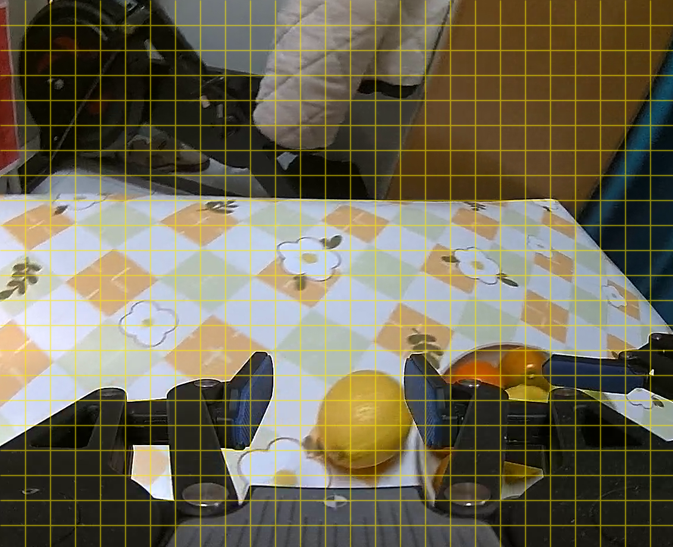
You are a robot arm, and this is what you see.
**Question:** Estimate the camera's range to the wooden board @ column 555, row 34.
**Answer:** Approximately 19.0 in.

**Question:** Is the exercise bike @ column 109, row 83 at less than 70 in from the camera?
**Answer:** Yes.

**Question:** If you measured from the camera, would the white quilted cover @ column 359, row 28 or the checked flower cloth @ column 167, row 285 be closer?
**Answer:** The checked flower cloth.

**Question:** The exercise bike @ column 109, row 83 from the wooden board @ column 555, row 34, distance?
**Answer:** Approximately 39.5 in.

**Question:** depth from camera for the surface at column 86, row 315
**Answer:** Approximately 11.4 in.

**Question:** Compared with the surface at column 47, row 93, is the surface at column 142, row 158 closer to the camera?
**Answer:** No.

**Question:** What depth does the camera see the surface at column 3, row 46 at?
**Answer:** Approximately 25.2 in.

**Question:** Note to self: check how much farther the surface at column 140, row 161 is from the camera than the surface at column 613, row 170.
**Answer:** Approximately 24.8 in.

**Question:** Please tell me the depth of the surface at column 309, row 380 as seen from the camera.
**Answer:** Approximately 12.0 in.

